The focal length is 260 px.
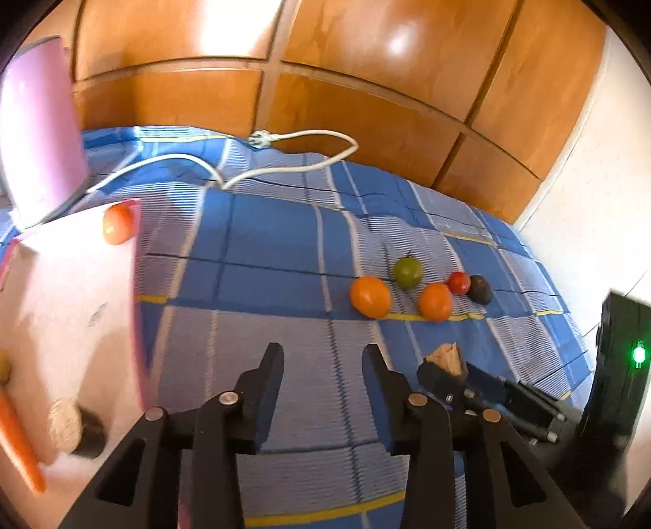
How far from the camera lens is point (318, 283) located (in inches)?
9.14

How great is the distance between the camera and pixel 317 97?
13.85 inches

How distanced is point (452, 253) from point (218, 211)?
0.313 m

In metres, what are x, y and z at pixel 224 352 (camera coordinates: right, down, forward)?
(-0.070, 0.060, 0.160)

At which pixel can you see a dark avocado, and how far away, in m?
[480,289], 0.277 m

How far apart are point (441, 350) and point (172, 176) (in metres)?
0.331

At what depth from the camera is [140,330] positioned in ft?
0.444

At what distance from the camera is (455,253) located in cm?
34.4

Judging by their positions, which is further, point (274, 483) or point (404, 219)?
point (404, 219)

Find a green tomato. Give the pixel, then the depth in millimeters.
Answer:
(408, 272), 249 millimeters

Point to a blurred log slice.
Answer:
(73, 427)

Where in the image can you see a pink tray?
(75, 293)

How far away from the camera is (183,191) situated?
0.241 metres

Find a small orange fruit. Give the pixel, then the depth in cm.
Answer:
(117, 224), 16.7 cm

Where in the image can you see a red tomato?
(460, 282)

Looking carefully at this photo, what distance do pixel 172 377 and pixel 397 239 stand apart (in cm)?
28.5

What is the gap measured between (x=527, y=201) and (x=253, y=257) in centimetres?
78.9

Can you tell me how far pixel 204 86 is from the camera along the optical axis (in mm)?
295

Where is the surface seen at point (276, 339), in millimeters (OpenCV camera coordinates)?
(-36, 55, 180)

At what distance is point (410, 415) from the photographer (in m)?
0.067

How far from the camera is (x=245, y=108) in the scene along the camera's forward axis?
34.3 cm

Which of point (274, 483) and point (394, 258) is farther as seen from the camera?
point (394, 258)

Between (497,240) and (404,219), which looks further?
(497,240)
